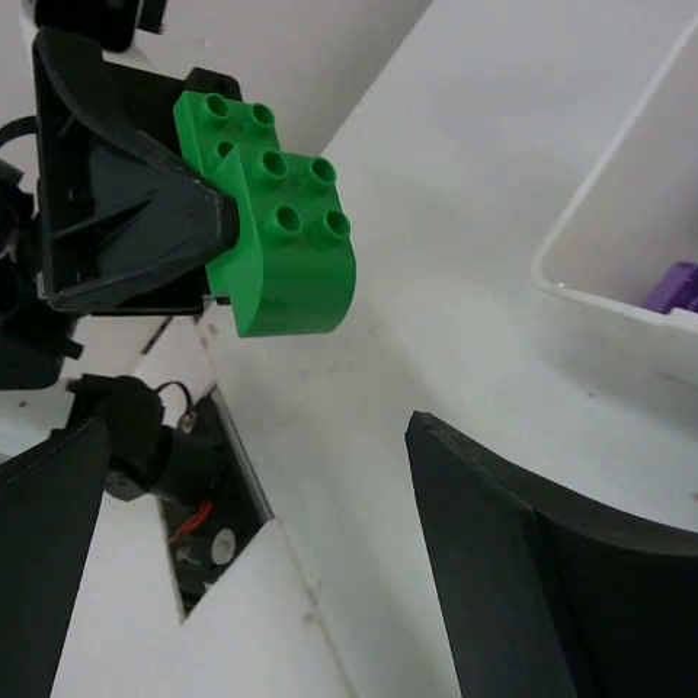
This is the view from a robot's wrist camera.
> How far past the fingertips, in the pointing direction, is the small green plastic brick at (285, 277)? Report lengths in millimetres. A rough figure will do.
27
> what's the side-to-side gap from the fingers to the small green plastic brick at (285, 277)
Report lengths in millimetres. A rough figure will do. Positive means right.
7
